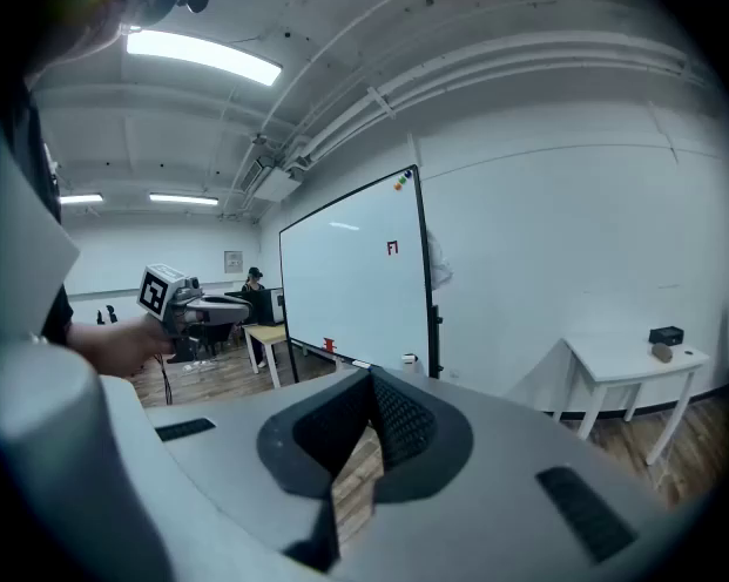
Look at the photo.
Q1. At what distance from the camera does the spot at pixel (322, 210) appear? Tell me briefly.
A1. It's about 101.9 centimetres away.

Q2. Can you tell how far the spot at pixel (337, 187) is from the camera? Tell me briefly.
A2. Roughly 223.6 centimetres.

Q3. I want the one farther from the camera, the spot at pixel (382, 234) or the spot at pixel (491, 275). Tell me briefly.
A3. The spot at pixel (491, 275), by depth.

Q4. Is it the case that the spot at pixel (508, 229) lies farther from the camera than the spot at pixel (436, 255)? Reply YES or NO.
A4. YES

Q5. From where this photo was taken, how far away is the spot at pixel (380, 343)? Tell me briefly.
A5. Around 82.8 centimetres.

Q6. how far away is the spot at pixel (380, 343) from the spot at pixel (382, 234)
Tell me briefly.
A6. approx 50.9 centimetres

